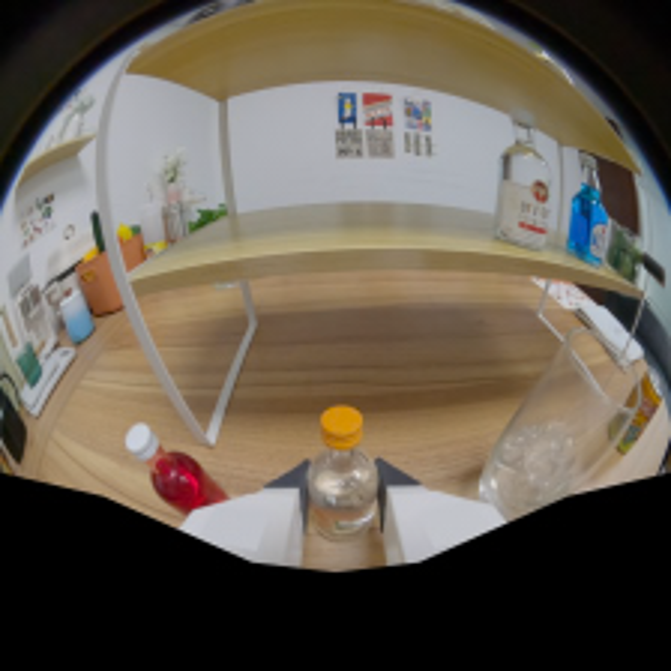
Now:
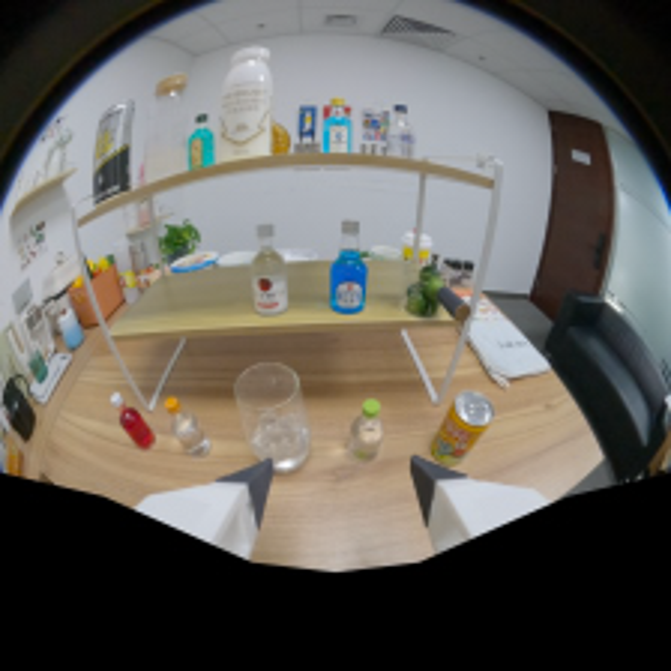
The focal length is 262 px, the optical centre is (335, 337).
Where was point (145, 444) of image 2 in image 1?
hidden
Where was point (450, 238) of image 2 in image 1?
hidden
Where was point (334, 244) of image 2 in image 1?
hidden
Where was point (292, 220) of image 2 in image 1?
hidden
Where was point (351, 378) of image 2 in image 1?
[526, 370]
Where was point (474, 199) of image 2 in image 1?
hidden
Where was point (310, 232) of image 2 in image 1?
hidden
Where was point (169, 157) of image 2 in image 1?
out of view
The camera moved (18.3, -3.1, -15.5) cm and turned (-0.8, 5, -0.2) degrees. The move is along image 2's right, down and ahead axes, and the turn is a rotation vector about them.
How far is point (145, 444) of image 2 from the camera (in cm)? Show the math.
Match in image 1: hidden, so can't triangulate
Estimated depth ≈ 28.0 cm
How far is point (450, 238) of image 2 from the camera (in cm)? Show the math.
Match in image 1: hidden, so can't triangulate
Estimated depth ≈ 205.4 cm
